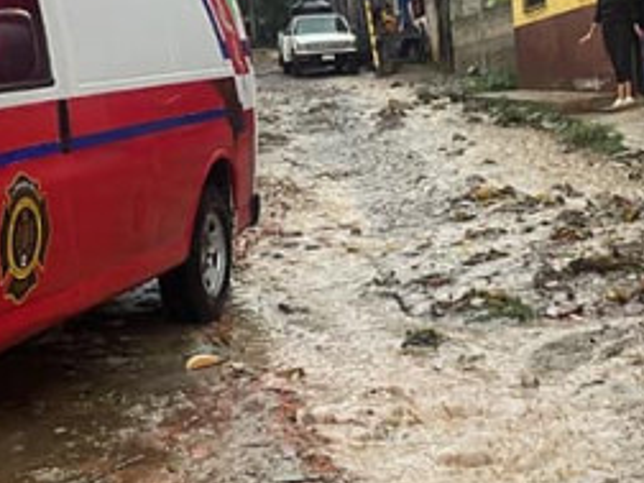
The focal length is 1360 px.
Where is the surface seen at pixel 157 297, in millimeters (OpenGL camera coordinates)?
(-933, -313, -7700)

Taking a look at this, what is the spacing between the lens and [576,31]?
20.8m

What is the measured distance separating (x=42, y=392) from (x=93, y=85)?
4.41ft

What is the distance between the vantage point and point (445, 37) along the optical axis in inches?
1309

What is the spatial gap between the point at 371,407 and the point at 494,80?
20.8 m

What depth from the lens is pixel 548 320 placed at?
6.87m

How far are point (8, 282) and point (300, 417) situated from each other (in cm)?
130

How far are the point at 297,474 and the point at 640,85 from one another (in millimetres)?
13734

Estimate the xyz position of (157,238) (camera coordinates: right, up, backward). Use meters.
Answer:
(-0.74, 0.01, -6.10)

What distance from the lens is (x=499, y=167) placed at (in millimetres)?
13103

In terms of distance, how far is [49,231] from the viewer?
4.97m

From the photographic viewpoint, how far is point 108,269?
5531mm

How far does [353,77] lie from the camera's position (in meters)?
33.2

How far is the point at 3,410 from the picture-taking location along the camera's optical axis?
18.0 ft

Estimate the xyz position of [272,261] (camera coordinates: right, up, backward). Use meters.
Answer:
(-0.33, -0.13, -9.01)

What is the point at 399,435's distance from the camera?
5058mm
